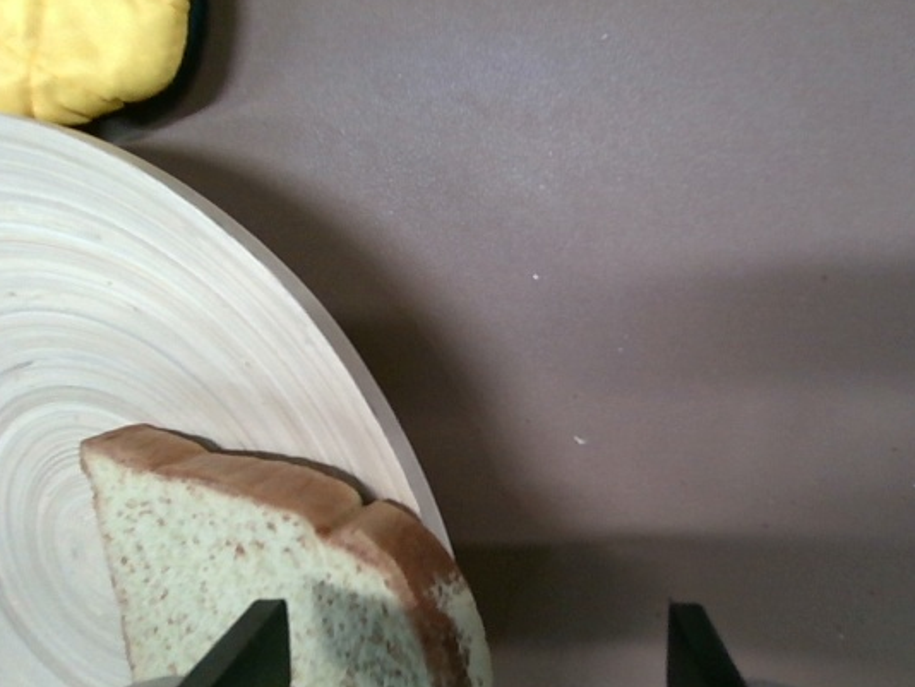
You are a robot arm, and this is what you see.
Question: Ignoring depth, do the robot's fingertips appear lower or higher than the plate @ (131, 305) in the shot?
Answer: Lower.

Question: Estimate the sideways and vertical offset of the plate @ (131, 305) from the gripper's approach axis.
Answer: 101 mm to the left, 77 mm up.

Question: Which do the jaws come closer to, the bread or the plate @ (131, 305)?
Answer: The bread.

